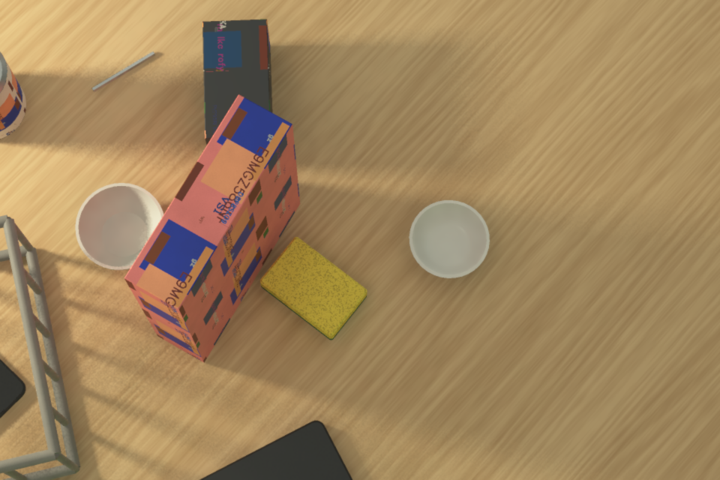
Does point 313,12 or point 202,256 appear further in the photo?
point 313,12

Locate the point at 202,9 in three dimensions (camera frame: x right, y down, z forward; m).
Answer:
(-0.165, -0.242, 1.769)

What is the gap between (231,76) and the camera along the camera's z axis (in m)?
1.670

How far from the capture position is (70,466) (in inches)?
63.32

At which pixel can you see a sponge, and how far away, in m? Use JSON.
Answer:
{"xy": [313, 288], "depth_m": 1.673}

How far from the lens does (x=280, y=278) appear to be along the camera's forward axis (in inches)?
65.94

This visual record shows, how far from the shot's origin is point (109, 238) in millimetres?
1704

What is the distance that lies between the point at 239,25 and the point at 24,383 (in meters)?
0.415

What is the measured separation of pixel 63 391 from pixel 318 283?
272 millimetres

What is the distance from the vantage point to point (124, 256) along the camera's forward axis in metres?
1.700

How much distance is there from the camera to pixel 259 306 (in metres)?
1.693

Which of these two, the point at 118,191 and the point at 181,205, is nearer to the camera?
the point at 181,205

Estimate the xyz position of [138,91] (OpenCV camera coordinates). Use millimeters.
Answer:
(-229, -153, 1746)

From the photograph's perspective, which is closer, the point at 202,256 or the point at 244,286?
the point at 202,256

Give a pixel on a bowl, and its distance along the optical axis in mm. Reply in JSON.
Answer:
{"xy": [117, 224], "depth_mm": 1708}

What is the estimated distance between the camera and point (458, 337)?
5.537 feet

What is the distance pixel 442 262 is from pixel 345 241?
10.0 centimetres

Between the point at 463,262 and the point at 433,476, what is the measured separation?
21.7cm

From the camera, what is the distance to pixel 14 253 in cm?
157.2
